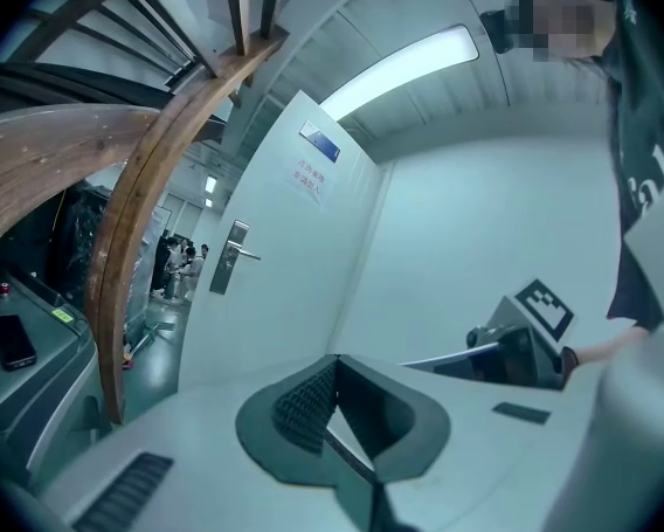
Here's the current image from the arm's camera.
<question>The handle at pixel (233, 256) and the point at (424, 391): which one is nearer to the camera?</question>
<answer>The point at (424, 391)</answer>
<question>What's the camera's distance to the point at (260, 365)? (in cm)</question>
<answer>88.4 cm</answer>
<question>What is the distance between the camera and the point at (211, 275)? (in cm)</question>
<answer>69.1 cm</answer>
